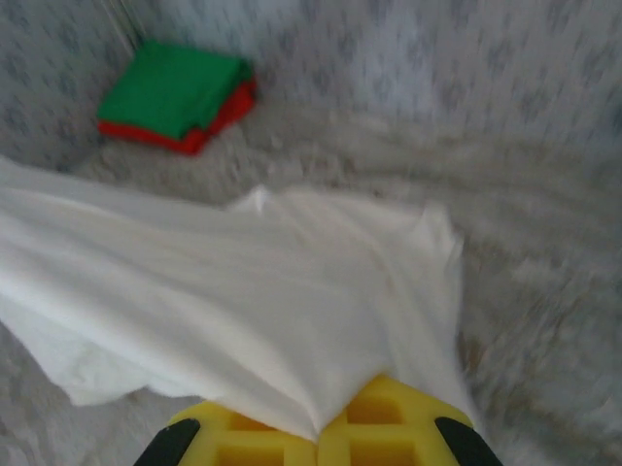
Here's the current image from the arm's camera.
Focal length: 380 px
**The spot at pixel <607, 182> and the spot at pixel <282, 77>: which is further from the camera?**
The spot at pixel <282, 77>.

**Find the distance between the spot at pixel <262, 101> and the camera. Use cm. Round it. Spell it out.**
Seventy-five centimetres.

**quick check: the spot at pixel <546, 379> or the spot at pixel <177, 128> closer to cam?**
The spot at pixel <546, 379>.

